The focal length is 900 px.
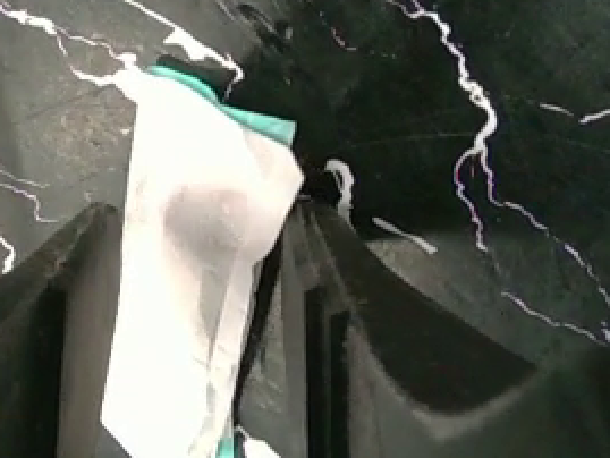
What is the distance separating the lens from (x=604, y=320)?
148 mm

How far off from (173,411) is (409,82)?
8.0 cm

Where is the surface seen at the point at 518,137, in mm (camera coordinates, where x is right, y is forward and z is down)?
(32, 135, -14)

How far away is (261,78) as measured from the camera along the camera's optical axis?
0.14 metres

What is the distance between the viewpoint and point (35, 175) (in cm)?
16.5

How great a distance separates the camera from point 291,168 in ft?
0.46

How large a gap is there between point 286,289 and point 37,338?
0.205 feet

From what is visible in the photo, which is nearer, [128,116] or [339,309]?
[339,309]

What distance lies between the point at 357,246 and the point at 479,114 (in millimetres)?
31

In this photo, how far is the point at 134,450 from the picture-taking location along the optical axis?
0.611 ft

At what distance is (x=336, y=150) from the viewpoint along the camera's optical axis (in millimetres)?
144

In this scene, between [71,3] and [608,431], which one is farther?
[71,3]

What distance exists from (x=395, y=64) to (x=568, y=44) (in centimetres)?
2.5

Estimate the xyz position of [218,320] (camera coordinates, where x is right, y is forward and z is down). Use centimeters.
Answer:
(-1.5, 15.8, 1.6)

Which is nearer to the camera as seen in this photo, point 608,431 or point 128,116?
point 608,431

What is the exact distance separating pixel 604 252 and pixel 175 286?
2.78 inches

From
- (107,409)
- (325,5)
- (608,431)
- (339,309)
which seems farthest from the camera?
(107,409)

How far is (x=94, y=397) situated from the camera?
131 millimetres

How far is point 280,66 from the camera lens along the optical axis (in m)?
0.14

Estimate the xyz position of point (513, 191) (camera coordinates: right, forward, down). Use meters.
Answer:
(0.032, 0.140, -0.006)

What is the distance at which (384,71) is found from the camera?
135 millimetres

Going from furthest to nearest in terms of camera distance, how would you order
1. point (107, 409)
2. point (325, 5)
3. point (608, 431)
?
point (107, 409) → point (325, 5) → point (608, 431)

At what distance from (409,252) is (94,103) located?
6.0 centimetres
